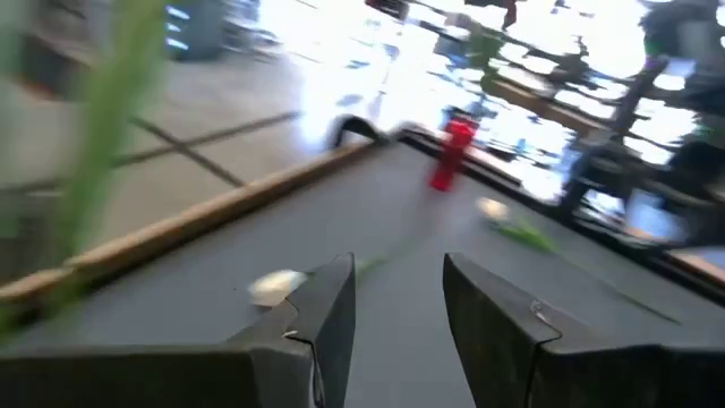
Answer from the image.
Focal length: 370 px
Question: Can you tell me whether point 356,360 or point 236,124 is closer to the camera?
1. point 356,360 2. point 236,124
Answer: 1

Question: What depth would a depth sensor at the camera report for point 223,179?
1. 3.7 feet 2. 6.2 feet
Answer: 2

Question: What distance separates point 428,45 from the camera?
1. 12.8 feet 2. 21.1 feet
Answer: 1

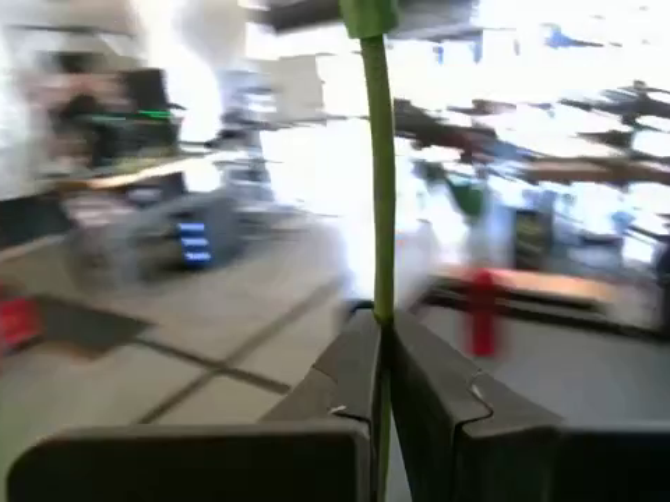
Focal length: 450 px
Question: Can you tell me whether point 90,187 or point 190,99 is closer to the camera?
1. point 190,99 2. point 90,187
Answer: 2

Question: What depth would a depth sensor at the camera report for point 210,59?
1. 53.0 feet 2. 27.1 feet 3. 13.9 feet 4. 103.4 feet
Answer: 3

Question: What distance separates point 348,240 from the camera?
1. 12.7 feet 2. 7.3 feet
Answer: 1

